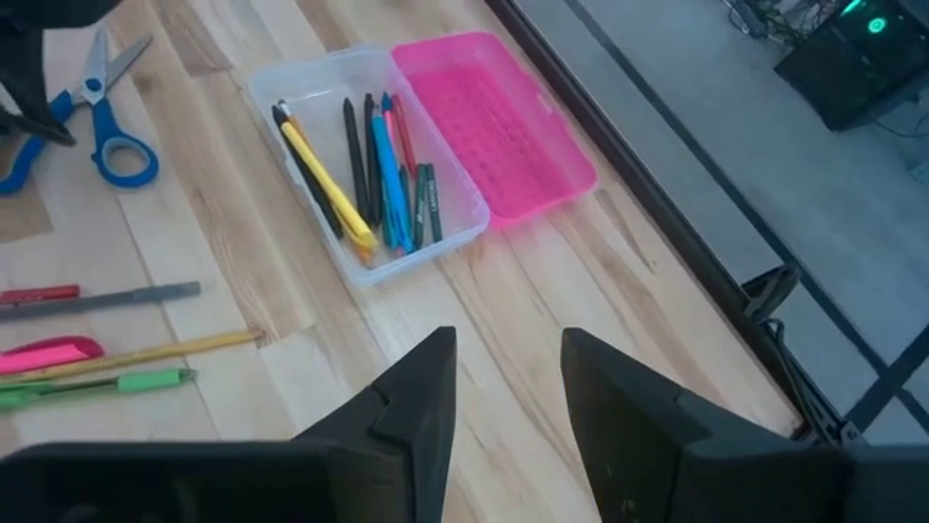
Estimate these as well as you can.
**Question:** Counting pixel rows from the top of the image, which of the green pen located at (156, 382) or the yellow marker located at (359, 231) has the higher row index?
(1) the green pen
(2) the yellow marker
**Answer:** 1

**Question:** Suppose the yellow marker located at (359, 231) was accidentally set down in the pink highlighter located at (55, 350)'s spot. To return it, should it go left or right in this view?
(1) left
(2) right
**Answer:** 2

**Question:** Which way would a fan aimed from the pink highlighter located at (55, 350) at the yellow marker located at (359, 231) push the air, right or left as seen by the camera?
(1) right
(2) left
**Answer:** 1

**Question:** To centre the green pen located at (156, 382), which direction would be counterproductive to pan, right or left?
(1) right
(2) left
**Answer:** 1

